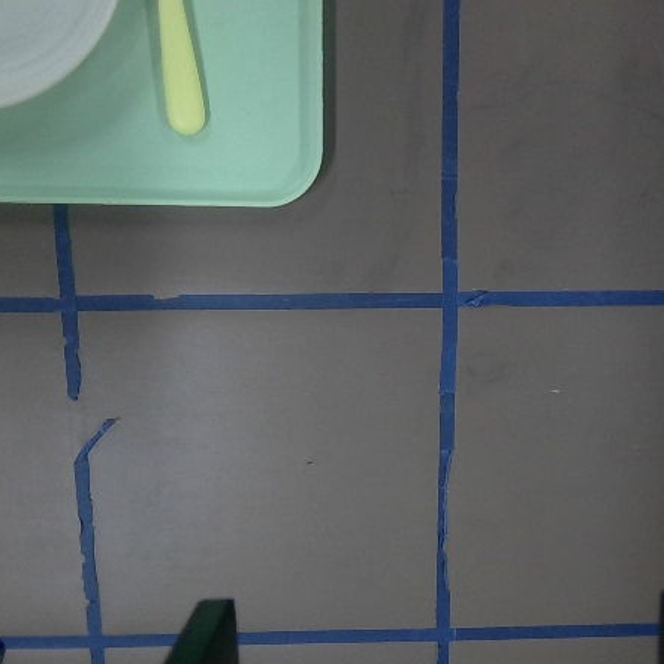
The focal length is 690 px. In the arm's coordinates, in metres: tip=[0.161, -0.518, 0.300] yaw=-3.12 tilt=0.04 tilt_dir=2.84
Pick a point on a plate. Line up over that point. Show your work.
Plate: at (2, 53)
Going straight down, the gripper lands at: (396, 396)
Error right in the image ≈ -0.226 m
Error up in the image ≈ 0.213 m
Image right, in the arm's axes = (cos(yaw), sin(yaw)) = (cos(-3.12), sin(-3.12)) = (-1.000, -0.022)
Image up, in the arm's axes = (-sin(yaw), cos(yaw)) = (0.022, -1.000)
Move = error right × image right + error up × image up = -0.226 × (-1.000, -0.022) + 0.213 × (0.022, -1.000) = (0.231, -0.208) m
New position = tip + move = (0.161, -0.518) + (0.231, -0.208) = (0.392, -0.726) m
Distance to move = √(0.231² + (-0.208)²) = 0.311 m
Lined up before moving (within 0.02 m)? 0.311 ≥ 0.02, so no
